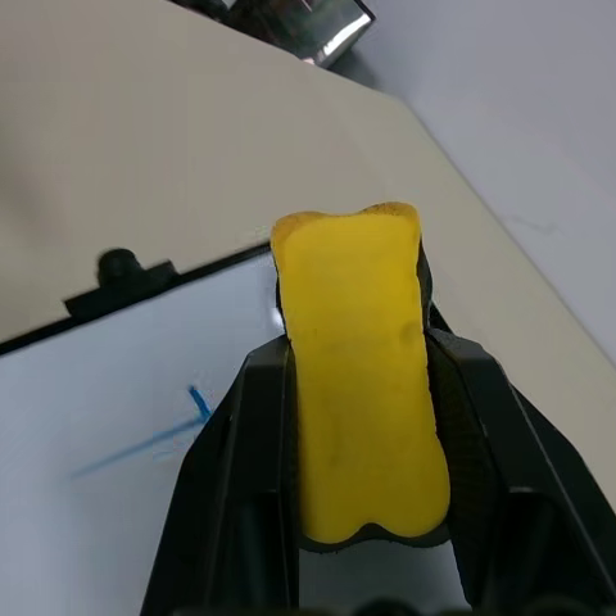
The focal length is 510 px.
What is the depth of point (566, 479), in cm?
6.3
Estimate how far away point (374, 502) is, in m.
0.078
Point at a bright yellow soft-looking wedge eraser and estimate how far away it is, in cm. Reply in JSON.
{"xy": [372, 458], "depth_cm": 8.0}
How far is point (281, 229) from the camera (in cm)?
9.8
